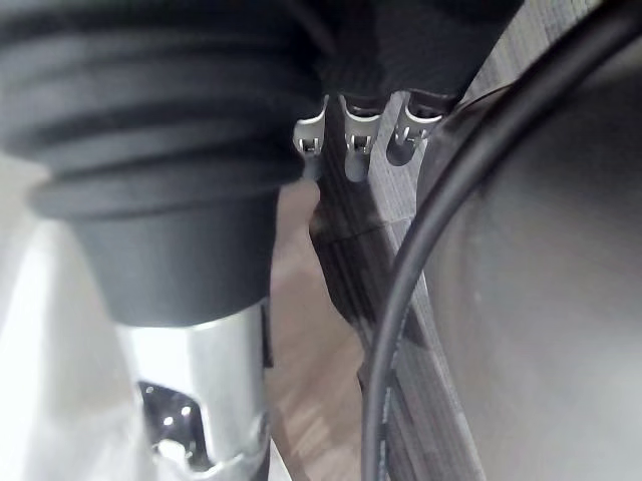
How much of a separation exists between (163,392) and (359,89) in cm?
9.8

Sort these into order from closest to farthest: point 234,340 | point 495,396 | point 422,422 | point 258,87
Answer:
point 258,87, point 234,340, point 495,396, point 422,422

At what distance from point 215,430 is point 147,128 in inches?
2.83

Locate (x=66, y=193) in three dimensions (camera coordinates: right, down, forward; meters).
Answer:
(-0.046, -0.011, 0.056)

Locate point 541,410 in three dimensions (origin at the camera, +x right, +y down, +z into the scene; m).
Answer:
(0.067, 0.047, 0.088)

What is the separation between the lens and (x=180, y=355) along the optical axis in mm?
71

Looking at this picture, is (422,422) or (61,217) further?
(422,422)

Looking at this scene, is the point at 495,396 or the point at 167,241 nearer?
the point at 167,241

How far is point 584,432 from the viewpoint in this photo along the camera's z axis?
0.247ft

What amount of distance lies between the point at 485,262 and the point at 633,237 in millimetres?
43

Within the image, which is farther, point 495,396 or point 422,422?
point 422,422

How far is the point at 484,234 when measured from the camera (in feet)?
0.306

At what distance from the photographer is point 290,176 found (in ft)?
0.229

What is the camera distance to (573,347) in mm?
72

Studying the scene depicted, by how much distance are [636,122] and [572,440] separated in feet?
0.262

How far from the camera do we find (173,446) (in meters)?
0.078

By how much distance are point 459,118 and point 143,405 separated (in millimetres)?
135

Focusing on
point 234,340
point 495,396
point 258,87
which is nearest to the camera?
point 258,87

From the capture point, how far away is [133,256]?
62 millimetres

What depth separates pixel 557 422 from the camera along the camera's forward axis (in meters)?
0.083

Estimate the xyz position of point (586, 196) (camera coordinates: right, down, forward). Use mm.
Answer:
(58, -12, 63)

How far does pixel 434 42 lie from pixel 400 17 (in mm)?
17

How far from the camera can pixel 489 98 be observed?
100 millimetres
